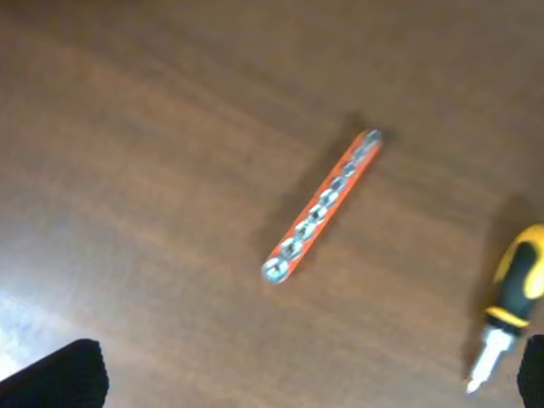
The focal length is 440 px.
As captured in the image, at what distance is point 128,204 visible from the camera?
0.315 meters

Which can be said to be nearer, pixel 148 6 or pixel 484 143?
pixel 484 143

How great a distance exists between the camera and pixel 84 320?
12.23 inches

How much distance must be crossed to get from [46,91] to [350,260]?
24.5 centimetres

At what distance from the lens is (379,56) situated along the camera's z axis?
0.313 metres

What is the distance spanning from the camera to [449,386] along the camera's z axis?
289mm

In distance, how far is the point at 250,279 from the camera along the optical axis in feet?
1.000

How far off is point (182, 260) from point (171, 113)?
0.104 metres

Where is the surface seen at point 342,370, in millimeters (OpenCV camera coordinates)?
(48, 113, 295)

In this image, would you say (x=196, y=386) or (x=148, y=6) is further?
(x=148, y=6)

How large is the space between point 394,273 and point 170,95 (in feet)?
0.658

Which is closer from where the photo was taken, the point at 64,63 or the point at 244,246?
the point at 244,246

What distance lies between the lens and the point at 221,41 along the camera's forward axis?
1.054 ft

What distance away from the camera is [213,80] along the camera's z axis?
319mm

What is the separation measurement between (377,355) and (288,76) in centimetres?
20.5

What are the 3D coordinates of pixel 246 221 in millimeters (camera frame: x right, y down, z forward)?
(-17, 12, 308)

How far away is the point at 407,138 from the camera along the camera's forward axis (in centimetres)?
30.6

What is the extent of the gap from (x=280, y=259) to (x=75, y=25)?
22.4 centimetres

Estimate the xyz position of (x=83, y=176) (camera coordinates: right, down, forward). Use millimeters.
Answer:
(-130, -19, 319)

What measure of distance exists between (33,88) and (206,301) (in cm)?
19.4

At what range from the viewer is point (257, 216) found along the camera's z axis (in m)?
0.308
